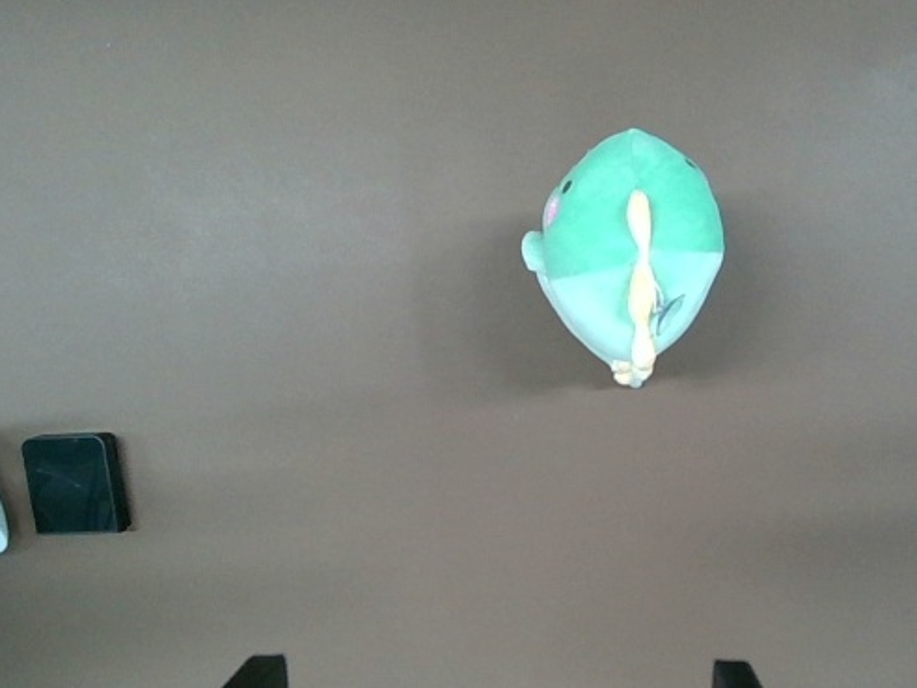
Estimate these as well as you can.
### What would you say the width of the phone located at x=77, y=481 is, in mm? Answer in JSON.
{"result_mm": 79}

